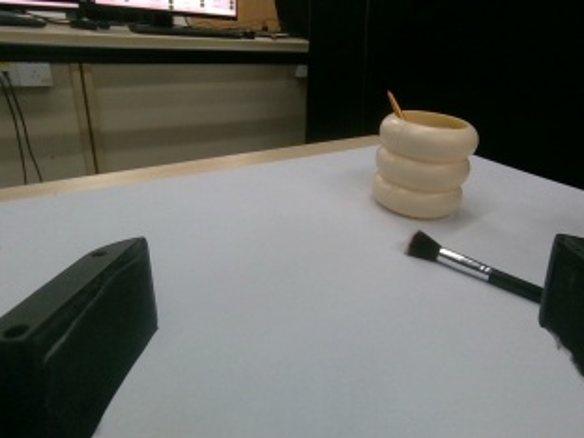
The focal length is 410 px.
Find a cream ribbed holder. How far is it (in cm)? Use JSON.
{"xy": [429, 139], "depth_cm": 39.4}
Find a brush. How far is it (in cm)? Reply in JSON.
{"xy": [427, 249], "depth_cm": 36.1}
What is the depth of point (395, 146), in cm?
41.7
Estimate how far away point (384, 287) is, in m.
0.320
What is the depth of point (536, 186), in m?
0.569
